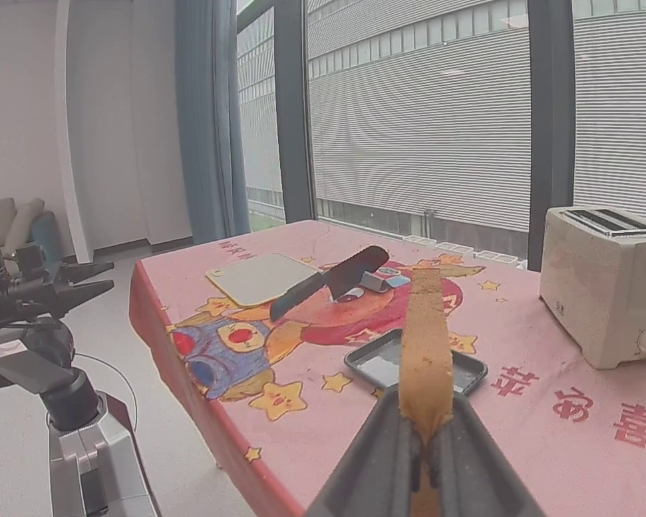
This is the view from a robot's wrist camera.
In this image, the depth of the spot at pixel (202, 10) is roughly 2.38 m.
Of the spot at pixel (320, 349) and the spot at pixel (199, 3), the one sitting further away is the spot at pixel (199, 3).
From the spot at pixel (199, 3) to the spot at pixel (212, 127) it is 1.12 m.
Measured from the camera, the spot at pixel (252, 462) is 0.33 m away.
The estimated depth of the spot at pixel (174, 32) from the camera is 3.39 m.
